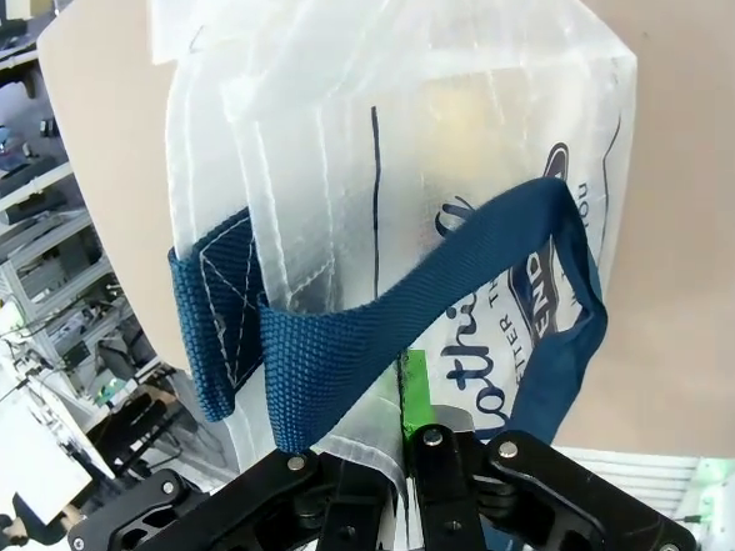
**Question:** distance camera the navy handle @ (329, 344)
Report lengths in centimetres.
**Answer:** 9.3 centimetres

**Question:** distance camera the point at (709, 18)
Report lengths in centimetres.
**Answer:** 19.9 centimetres

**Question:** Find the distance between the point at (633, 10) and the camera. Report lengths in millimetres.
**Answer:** 224 millimetres

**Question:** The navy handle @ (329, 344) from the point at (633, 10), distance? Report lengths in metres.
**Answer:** 0.291 metres

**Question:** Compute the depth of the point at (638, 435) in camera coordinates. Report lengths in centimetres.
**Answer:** 35.5 centimetres

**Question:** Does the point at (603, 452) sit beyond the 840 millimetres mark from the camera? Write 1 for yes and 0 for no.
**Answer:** 0

